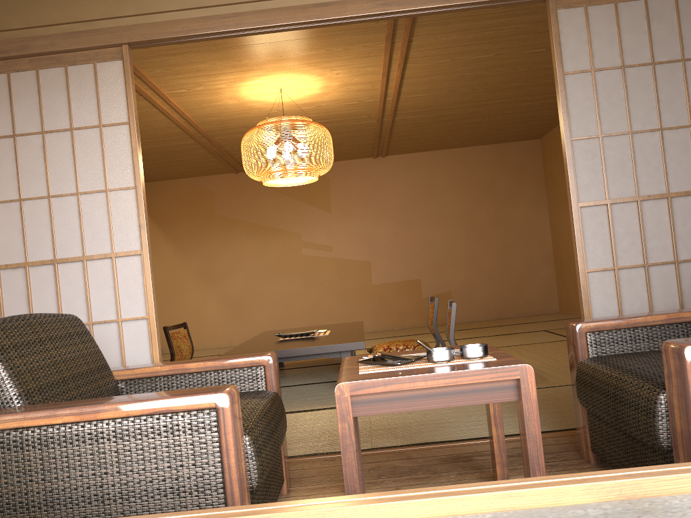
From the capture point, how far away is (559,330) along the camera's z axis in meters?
6.41

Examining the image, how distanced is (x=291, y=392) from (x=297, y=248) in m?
4.43

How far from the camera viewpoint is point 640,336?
7.26ft

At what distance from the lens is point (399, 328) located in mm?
8568

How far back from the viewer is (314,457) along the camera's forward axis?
2.68m

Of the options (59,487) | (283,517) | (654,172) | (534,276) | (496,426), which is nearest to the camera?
(283,517)

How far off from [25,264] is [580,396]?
2401 mm

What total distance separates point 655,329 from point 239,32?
2.13m

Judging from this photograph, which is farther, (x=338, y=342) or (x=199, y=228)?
(x=199, y=228)

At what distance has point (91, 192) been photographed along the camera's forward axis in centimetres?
271

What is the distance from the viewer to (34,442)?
1508 mm

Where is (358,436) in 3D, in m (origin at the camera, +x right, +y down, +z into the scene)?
(0.05, 0.57, 2.08)

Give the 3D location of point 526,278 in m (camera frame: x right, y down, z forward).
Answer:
(2.57, 0.10, 8.53)

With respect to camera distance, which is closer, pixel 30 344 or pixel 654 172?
pixel 30 344

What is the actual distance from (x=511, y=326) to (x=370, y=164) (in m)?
3.05

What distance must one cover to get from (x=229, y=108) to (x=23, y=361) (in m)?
4.27

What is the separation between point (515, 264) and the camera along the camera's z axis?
28.0 feet

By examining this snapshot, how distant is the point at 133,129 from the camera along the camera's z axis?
2.69 metres

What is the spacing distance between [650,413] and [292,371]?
411 centimetres

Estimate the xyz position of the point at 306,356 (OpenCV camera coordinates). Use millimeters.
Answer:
(-273, 592, 4144)

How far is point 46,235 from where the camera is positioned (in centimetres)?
345

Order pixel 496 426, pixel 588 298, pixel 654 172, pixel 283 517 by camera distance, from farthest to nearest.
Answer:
pixel 654 172, pixel 588 298, pixel 496 426, pixel 283 517

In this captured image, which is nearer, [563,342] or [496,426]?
[496,426]
